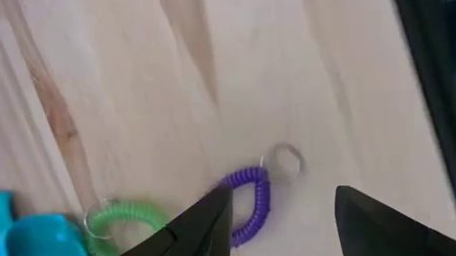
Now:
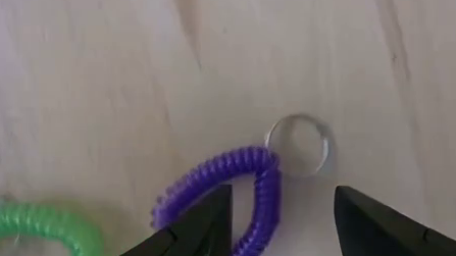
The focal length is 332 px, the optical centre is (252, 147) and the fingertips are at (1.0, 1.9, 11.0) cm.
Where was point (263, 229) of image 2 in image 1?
[261, 215]
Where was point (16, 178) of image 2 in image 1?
[123, 187]
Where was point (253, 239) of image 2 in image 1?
[255, 220]
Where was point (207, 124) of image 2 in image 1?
[225, 152]
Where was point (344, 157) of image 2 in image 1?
[312, 169]
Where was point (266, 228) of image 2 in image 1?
[263, 214]
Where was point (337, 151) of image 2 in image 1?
[306, 166]
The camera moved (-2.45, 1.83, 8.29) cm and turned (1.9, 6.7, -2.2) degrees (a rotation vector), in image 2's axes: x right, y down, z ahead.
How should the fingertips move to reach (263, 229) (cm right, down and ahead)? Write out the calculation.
Same point in image 1: (261, 215)
Lens distortion: small
Without the rotation = (261, 215) rotated by (-1.9, -6.7, 2.2) degrees = (219, 226)
Disparity in x = 219 − 263 = -44 px
Pixels from centre = 219 − 252 = -33 px
Depth = (focal length × move right − pixels from centre × move ahead) ÷ disparity = (332 × (-2.45) − (-33) × 8.29) ÷ (-44) = (-813.4 − (-273.57)) ÷ (-44) = -539.83 ÷ (-44) = 12.3 cm
Right of the camera = (x − centre x) × depth ÷ focal length = (263 − 252) × 12.3 ÷ 332 = 0.4 cm
Down from the camera = (y − centre y) × depth ÷ focal length = (229 − 147) × 12.3 ÷ 332 = 3.0 cm
Offset = (right, down, depth) − fingertips = (0.4, 3.0, 12.3) − (1.0, 1.9, 11.0) = (-0.6, 1.1, 1.3) cm
Would the fingertips close on that exact spot? maybe
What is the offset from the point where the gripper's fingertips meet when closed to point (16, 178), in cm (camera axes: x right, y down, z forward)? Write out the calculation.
Same point in image 1: (123, 187)
Lens distortion: small
Without the rotation = (123, 187) rotated by (-1.9, -6.7, 2.2) degrees = (73, 195)
Disparity in x = 73 − 16 = 57 px
Pixels from centre = 73 − 252 = -179 px
Depth = (focal length × move right − pixels from centre × move ahead) ÷ disparity = (332 × (-2.45) − (-179) × 8.29) ÷ 57 = (-813.4 − (-1483.91)) ÷ 57 = 670.51 ÷ 57 = 11.8 cm
Right of the camera = (x − centre x) × depth ÷ focal length = (16 − 252) × 11.8 ÷ 332 = -8.4 cm
Down from the camera = (y − centre y) × depth ÷ focal length = (178 − 147) × 11.8 ÷ 332 = 1.1 cm
Offset = (right, down, depth) − fingertips = (-8.4, 1.1, 11.8) − (1.0, 1.9, 11.0) = (-9.4, -0.8, 0.8) cm
Would the fingertips close on that exact spot? no
